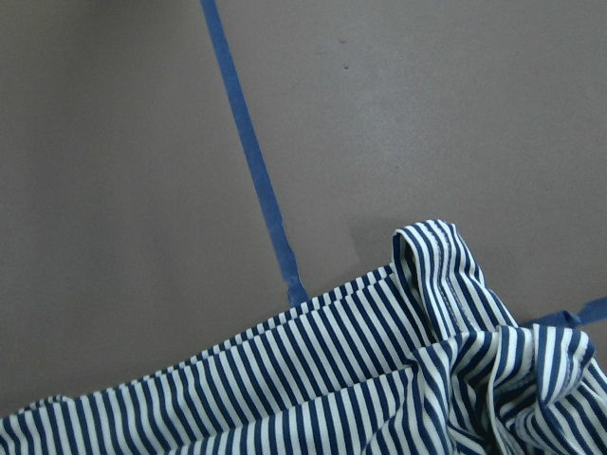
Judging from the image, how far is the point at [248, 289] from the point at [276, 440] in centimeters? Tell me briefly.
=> My estimate is 7.8 cm.
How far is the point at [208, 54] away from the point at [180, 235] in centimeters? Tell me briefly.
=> Approximately 13.0 cm.
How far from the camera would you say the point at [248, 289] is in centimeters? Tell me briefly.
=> Its depth is about 23.9 cm.
